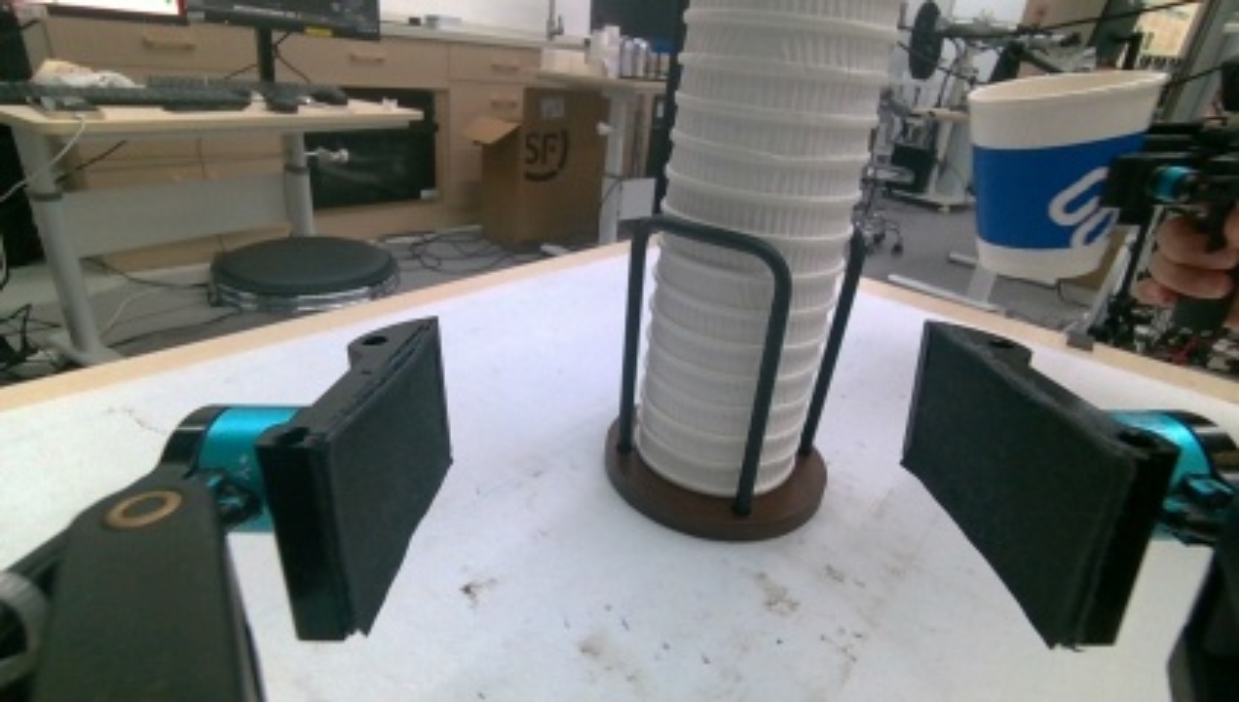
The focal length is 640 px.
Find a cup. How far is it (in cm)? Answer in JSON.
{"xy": [1056, 124], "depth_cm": 29.2}
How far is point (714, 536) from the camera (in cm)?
26.5
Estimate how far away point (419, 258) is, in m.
2.488
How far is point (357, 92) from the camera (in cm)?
240.5
